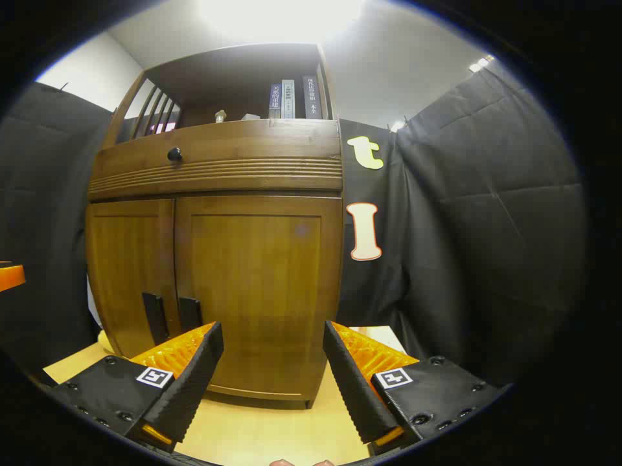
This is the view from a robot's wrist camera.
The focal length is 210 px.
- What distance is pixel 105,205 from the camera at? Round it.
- 27 centimeters.
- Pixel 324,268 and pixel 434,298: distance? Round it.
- 75 centimeters.
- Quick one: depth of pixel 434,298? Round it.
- 76 centimeters.
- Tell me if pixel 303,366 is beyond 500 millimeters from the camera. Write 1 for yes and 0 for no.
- 0
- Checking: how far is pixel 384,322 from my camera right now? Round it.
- 97 centimeters.
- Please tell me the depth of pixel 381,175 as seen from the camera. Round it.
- 111 centimeters.
